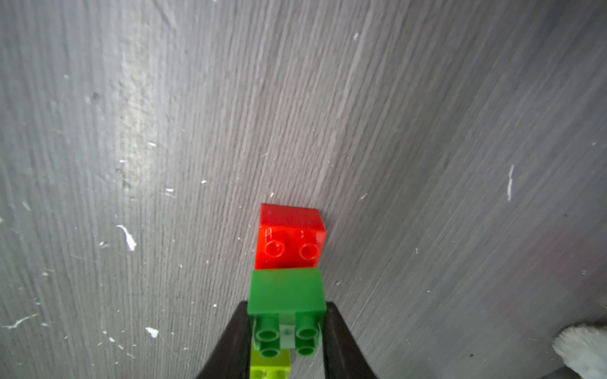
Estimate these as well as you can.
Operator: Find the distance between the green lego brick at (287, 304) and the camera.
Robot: 8.5cm.
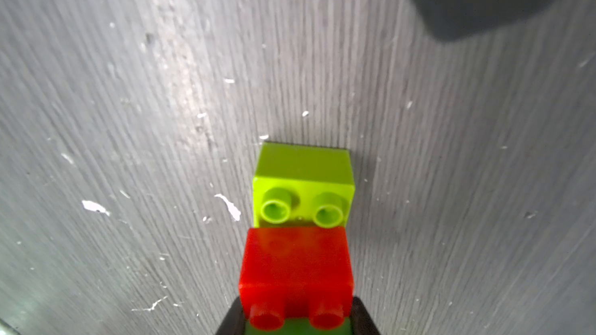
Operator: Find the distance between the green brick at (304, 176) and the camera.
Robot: 8.4cm.
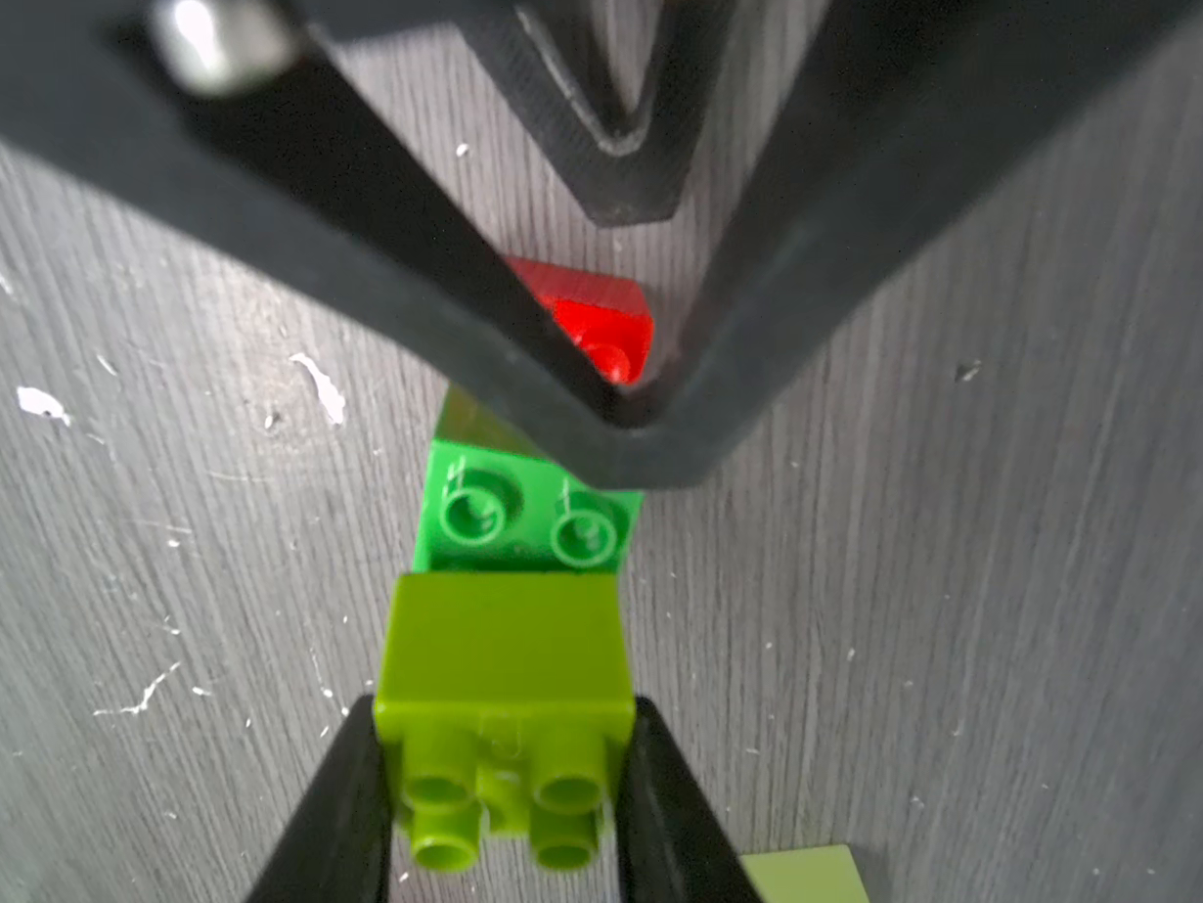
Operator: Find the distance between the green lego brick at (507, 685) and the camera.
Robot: 8.1cm.
